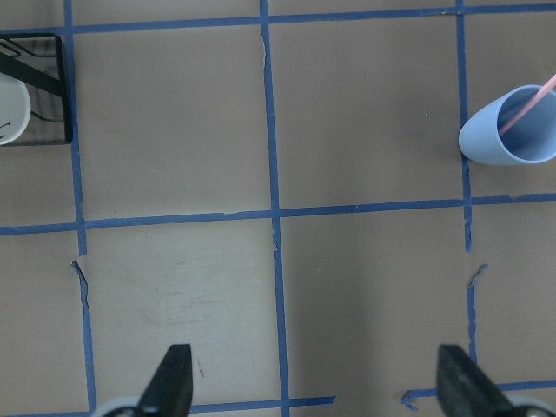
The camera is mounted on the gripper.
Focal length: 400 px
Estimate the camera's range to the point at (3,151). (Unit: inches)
19.4 in
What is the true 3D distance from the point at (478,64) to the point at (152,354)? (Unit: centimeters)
54.5 cm
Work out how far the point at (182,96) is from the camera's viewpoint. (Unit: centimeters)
49.6 cm
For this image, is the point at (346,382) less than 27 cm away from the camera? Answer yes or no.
no
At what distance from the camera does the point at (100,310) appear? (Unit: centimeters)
50.2 cm
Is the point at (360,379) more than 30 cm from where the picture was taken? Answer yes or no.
yes
